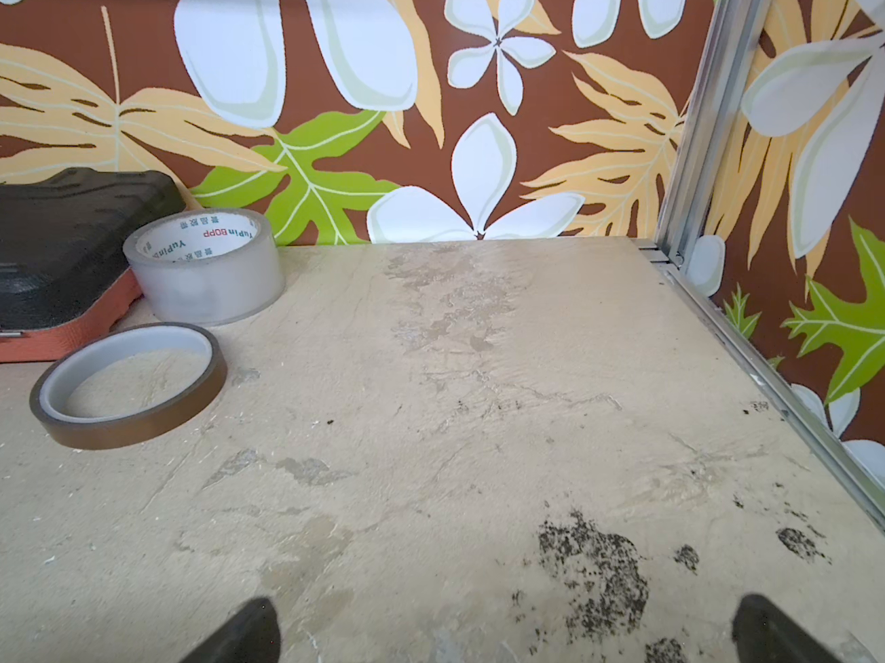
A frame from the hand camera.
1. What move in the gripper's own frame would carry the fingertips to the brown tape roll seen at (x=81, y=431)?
left by 21.7 centimeters, down by 5.0 centimeters, forward by 13.9 centimeters
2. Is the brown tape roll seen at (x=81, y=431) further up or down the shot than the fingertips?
up
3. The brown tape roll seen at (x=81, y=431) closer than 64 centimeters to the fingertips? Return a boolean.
true
